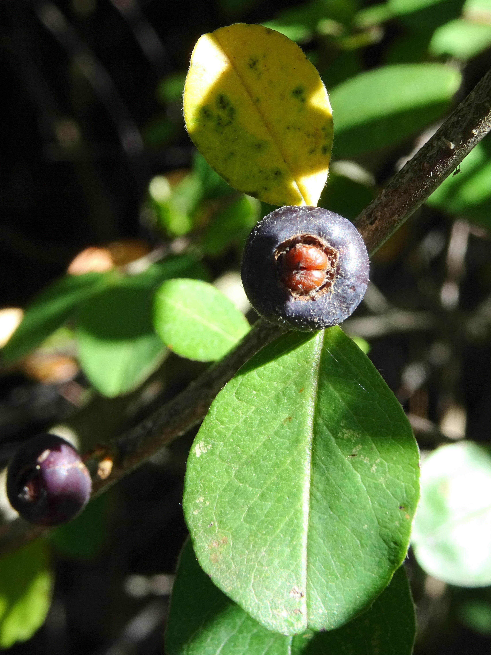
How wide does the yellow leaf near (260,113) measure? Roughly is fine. That'd be about 1 cm.
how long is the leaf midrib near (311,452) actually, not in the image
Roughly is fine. Approximately 2 cm.
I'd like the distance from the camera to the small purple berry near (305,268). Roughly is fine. Around 7 cm.
